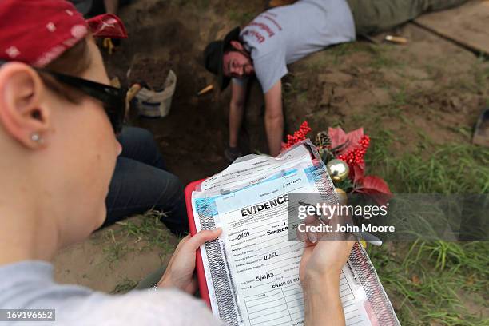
The length of the dark baseball cap is about 0.26m.
The red clipboard appears at a camera distance of 1.17m.
From the lens, the dark baseball cap is about 2.10m away.
